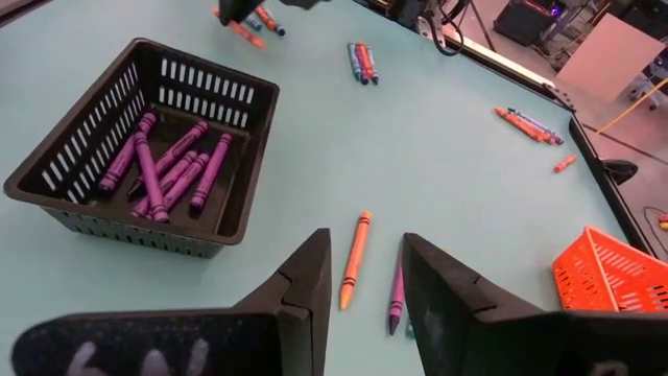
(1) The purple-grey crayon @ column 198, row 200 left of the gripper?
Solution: Yes
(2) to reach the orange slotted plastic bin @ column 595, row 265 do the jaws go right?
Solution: Yes
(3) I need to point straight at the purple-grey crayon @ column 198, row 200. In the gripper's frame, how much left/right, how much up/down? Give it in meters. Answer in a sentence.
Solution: Aligning the claw with the purple-grey crayon @ column 198, row 200 in the gripper's own frame takes 0.112 m to the left and 0.036 m down.
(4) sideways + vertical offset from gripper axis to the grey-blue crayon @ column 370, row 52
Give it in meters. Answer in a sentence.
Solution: The in-plane displacement from the gripper axis to the grey-blue crayon @ column 370, row 52 amounts to 0.031 m to the right and 0.068 m up.
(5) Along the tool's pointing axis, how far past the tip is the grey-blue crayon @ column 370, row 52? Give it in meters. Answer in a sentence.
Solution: Depth-wise, along the approach, the grey-blue crayon @ column 370, row 52 lies in front of the fingers by 0.431 m.
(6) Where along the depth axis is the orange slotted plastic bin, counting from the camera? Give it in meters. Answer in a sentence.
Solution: The distance from the camera to the orange slotted plastic bin is 0.313 m.
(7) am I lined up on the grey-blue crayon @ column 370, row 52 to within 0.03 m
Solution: No
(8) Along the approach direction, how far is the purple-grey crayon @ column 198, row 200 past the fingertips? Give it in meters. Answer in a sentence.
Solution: Along the gripper's pointing direction, the purple-grey crayon @ column 198, row 200 lies ahead of the fingertips by 0.126 m.
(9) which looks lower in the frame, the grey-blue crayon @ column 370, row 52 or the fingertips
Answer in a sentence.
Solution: In the frame, the fingertips appear lower than the grey-blue crayon @ column 370, row 52.
